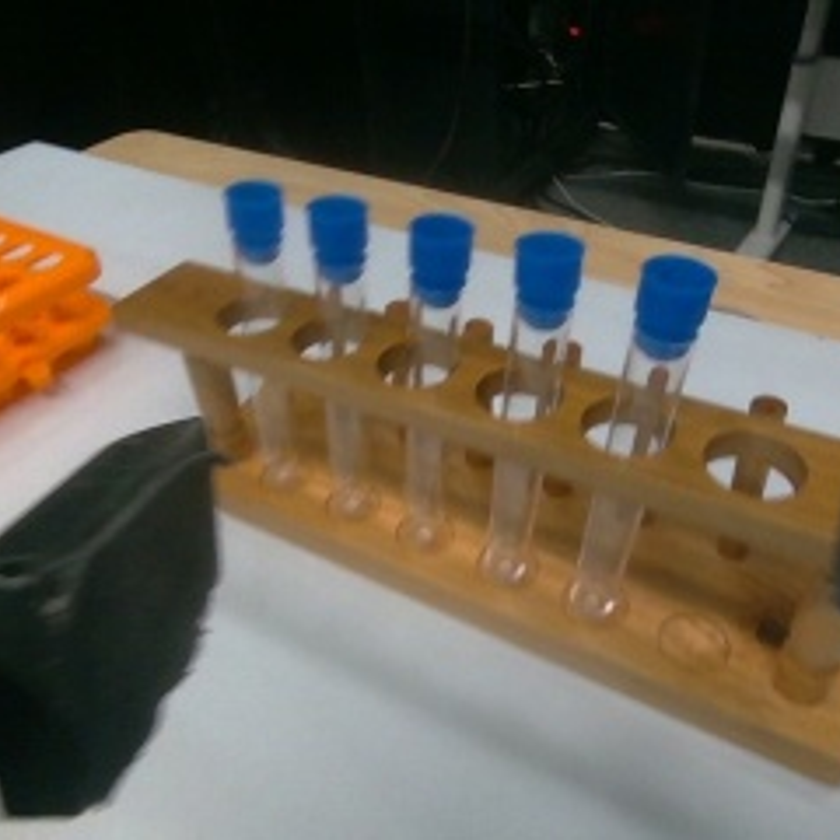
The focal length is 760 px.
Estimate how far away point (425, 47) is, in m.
1.459
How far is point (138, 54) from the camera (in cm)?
144.8
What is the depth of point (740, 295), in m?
0.423
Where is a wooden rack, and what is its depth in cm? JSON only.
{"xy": [733, 645], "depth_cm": 21.7}
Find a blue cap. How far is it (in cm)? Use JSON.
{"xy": [334, 211], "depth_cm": 19.5}
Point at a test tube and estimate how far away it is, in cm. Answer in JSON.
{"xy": [677, 288], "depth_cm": 15.4}
